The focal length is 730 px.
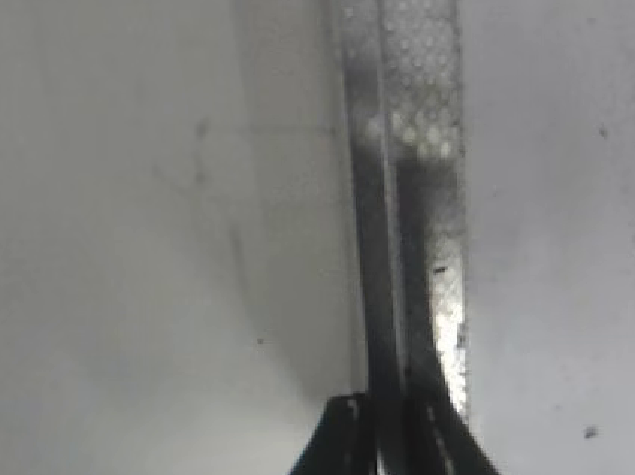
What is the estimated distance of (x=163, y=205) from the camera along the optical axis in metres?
0.11

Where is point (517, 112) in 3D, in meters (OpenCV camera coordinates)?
(0.028, -0.017, 0.101)

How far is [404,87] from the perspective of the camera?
100mm

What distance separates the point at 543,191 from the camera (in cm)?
10.5

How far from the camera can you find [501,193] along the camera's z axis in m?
0.10

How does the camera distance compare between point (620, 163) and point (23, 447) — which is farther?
point (23, 447)

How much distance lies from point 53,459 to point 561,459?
8.8cm

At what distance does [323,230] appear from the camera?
0.359ft

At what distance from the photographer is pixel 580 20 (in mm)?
98

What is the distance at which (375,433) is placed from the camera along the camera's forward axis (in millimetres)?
120

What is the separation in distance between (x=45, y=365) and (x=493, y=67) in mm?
88

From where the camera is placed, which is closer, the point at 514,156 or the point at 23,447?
the point at 514,156

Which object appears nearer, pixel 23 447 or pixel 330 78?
pixel 330 78

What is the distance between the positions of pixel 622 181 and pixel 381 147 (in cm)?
3.5

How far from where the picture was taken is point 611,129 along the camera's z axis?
0.10 meters

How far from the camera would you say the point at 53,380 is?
12.9 cm

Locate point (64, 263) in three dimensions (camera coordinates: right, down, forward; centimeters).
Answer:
(-4.1, 0.4, 12.2)

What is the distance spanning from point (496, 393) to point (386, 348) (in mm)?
20

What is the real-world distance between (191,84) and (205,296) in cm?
3.4

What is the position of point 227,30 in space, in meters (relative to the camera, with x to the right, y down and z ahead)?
(-0.012, -0.028, 0.102)
